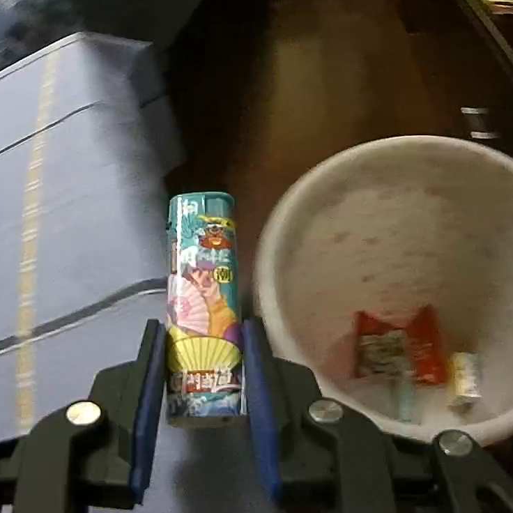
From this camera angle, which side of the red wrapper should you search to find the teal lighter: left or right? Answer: left
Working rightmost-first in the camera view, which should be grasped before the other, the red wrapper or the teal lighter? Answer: the red wrapper
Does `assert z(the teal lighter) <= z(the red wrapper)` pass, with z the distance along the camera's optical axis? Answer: yes
